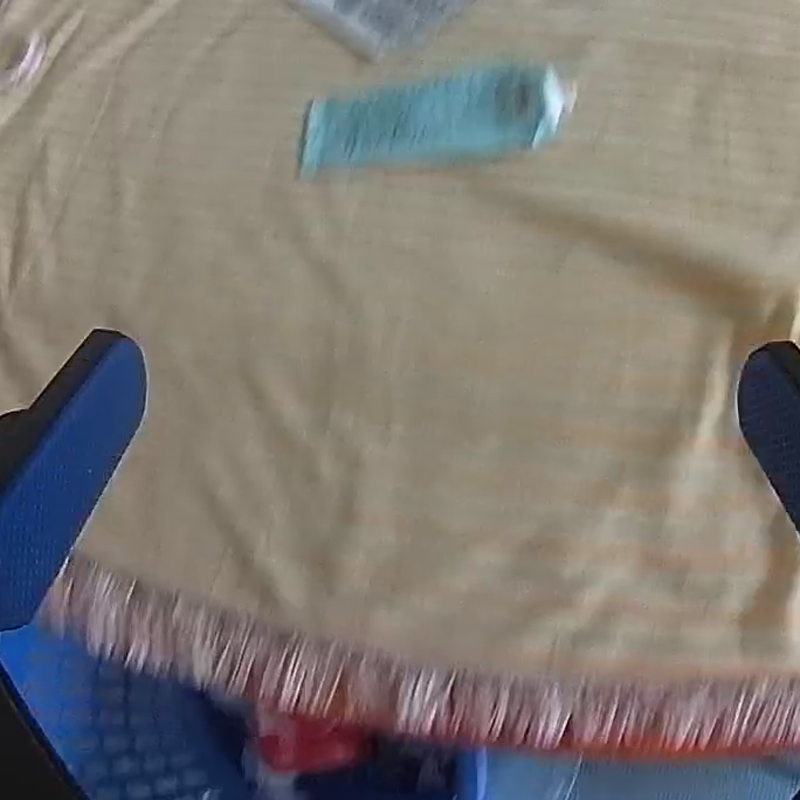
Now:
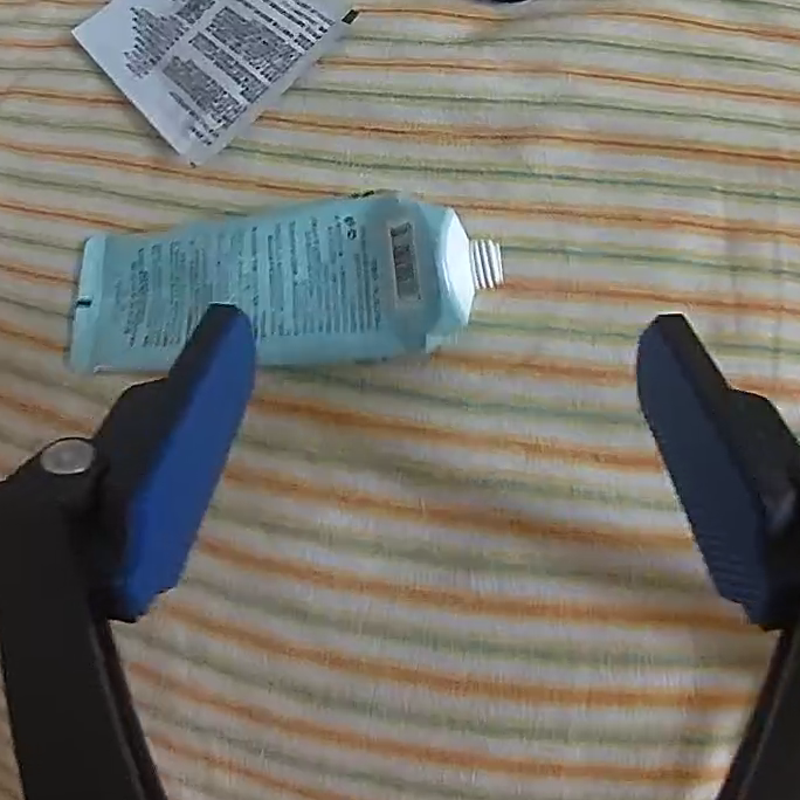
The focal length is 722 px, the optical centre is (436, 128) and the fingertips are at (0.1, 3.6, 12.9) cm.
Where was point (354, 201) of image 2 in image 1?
[491, 71]
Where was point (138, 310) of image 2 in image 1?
[353, 136]
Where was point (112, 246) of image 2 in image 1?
[332, 104]
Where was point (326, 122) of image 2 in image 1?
[468, 38]
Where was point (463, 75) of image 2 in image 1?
[547, 14]
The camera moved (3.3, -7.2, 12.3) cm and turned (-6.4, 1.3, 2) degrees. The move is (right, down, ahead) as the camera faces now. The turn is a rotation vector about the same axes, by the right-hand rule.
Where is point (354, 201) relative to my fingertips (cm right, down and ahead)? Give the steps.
In image 1: (491, 71)
Lens distortion: small
Corrected for the turn = (491, 71) rotated by (6.4, -1.3, -2) degrees = (472, -13)
Shift in y = -13 - 201 = -214 px
Pixels from centre = -13 - 128 = -141 px
Depth = (focal length · move down - pixels from centre · move ahead) / shift = (722 · (-7.2) - (-141) · 12.3) / (-214) = (-5198.4 - (-1734.3)) / (-214) = -3464.1 / (-214) = 16.2 cm
Right of the camera = (x - centre x) · depth / focal length = (354 - 436) · 16.2 / 722 = -1.8 cm
Down from the camera = (y - centre y) · depth / focal length = (201 - 128) · 16.2 / 722 = 1.6 cm
From the fingertips = (right, down, depth) - fingertips = (-1.8, 1.6, 16.2) - (0.1, 3.6, 12.9) = (-1.9, -2.0, 3.3) cm
Between the fingers? no
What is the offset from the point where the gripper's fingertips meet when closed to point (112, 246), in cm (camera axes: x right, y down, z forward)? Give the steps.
In image 1: (332, 104)
Lens distortion: significant, but it mostly cancels in the depth
Corrected for the turn = (332, 104) rotated by (6.4, -1.3, -2) degrees = (312, 26)
Shift in y = 26 - 246 = -220 px
Pixels from centre = 26 - 128 = -102 px
Depth = (focal length · move down - pixels from centre · move ahead) / shift = (722 · (-7.2) - (-102) · 12.3) / (-220) = (-5198.4 - (-1254.6)) / (-220) = -3943.8 / (-220) = 17.9 cm
Right of the camera ≈ -8.8 cm
Down from the camera ≈ 3.2 cm
From the fingertips = (right, down, depth) - fingertips = (-8.8, 3.2, 17.9) - (0.1, 3.6, 12.9) = (-8.9, -0.4, 5.0) cm
Between the fingers? no
